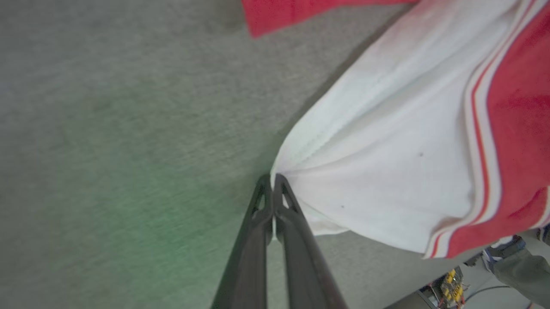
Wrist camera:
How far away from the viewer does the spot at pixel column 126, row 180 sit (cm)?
9

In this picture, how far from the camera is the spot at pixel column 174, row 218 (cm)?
10

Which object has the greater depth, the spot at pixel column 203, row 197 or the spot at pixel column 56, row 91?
spot at pixel column 203, row 197

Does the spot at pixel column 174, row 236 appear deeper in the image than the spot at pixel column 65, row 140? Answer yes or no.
Yes.

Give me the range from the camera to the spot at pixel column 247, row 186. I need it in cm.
11

